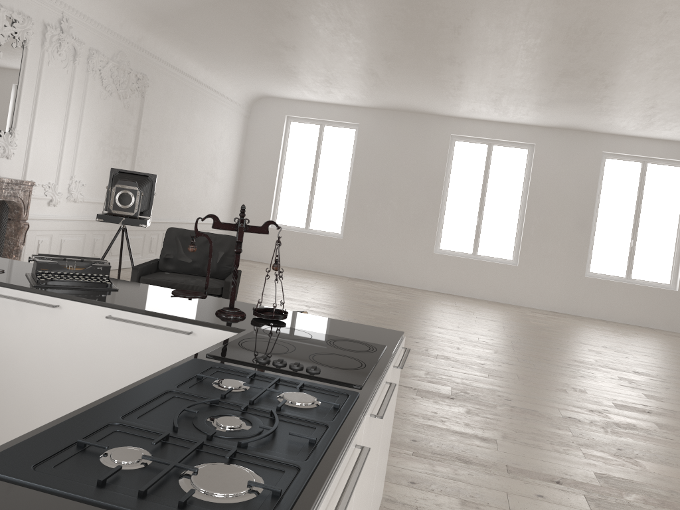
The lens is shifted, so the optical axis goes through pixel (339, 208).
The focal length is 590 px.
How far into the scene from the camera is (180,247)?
645cm

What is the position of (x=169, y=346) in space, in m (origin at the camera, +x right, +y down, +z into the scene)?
(-0.69, 0.56, 2.37)

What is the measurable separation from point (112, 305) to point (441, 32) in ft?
19.7

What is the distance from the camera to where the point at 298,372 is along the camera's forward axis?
1.80m

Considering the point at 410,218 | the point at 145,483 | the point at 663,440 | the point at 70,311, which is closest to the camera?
the point at 145,483

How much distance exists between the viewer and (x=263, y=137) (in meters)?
13.7

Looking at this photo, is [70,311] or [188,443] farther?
[70,311]

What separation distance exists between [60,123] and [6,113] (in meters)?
0.90

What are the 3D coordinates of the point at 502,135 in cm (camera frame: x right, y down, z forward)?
(349, -157, 1261)

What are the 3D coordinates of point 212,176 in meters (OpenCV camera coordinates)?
(-2.66, -0.66, 12.28)

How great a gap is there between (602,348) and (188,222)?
24.8ft

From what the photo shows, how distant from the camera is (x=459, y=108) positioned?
11813 mm

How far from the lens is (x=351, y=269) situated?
43.1 ft

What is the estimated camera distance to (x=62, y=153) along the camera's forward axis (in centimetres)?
762

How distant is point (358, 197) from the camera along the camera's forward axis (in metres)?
13.2

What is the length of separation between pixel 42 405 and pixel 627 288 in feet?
39.2

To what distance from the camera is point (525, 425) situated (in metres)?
4.46

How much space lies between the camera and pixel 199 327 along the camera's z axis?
7.70 feet

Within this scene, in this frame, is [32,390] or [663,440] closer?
[32,390]

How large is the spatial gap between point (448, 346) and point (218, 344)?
212 inches

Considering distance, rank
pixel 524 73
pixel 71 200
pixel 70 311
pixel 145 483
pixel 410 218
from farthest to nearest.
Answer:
pixel 410 218 → pixel 524 73 → pixel 71 200 → pixel 70 311 → pixel 145 483

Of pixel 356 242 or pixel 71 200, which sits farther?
pixel 356 242

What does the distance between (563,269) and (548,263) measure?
319mm
